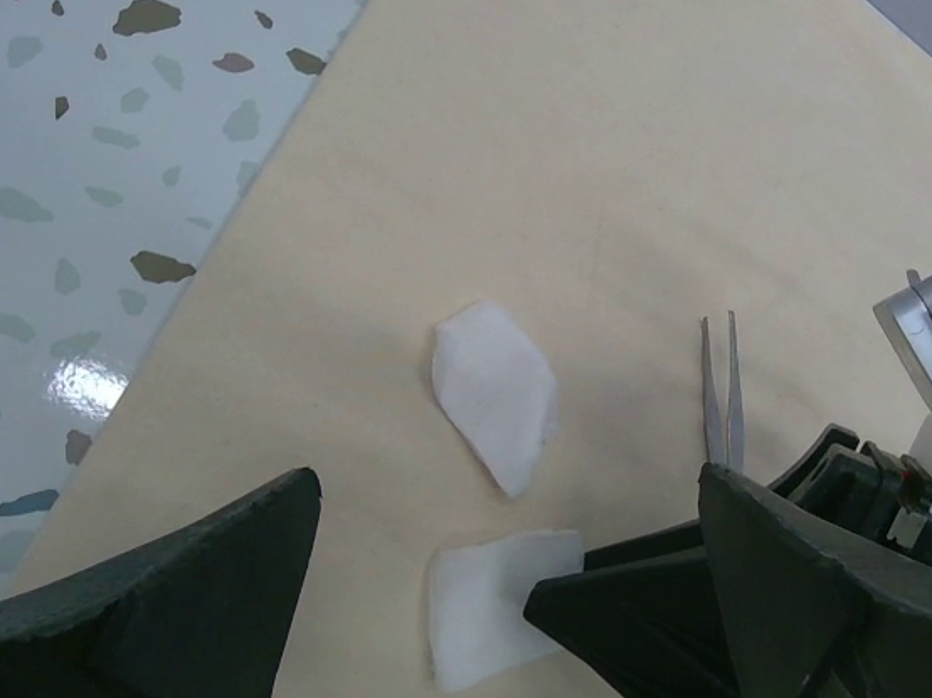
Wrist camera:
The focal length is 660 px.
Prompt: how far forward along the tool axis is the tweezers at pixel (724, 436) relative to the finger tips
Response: Estimated 10.4 cm.

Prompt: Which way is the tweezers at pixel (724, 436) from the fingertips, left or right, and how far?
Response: Should be 9.4 cm right.

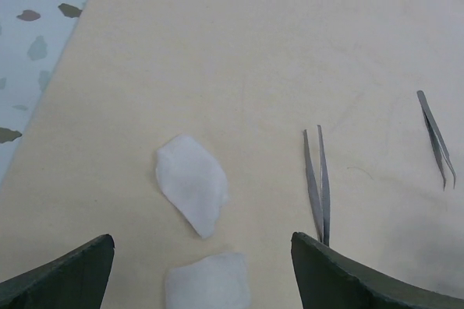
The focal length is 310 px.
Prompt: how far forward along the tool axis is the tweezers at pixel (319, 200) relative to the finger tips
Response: Estimated 9.1 cm.

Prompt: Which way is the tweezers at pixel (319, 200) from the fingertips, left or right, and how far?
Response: Should be 9.7 cm right.

